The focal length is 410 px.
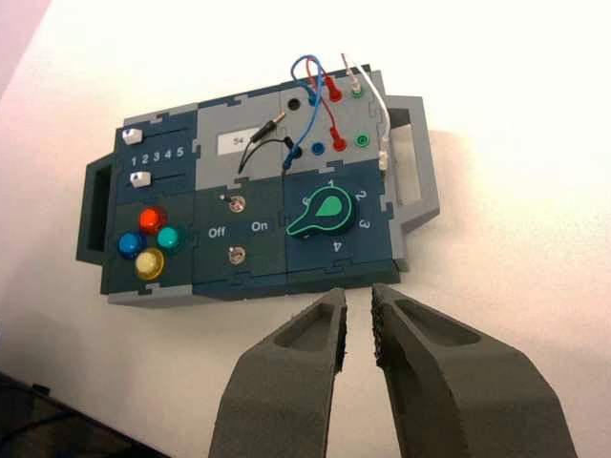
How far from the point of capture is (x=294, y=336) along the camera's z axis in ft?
0.308

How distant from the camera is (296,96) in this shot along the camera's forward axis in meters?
0.436

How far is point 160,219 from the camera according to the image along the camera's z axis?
0.441m

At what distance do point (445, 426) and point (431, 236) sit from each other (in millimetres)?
371

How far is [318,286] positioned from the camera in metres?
0.406

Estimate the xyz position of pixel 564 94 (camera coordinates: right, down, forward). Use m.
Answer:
(0.279, -0.145, 0.417)

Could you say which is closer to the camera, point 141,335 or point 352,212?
point 352,212

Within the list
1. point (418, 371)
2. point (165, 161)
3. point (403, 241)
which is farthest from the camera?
point (165, 161)

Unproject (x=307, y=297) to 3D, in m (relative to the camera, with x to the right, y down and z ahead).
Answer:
(0.004, 0.077, 0.456)

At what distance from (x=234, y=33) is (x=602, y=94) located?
46.4cm

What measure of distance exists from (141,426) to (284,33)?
0.523 m

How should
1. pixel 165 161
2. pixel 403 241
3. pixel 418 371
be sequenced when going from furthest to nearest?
pixel 165 161 → pixel 403 241 → pixel 418 371

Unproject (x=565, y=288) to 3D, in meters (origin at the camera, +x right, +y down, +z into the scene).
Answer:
(0.251, 0.058, 0.373)

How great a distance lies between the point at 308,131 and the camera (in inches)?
16.48

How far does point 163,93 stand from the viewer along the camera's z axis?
1.928ft

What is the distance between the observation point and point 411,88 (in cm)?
47.7

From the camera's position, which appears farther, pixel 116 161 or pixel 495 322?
pixel 116 161

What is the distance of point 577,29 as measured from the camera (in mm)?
429

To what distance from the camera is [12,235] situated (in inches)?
24.30

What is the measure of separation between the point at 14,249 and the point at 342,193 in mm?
517

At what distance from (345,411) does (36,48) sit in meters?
0.754

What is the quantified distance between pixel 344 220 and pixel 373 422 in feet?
0.670

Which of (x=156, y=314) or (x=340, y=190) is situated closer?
(x=340, y=190)
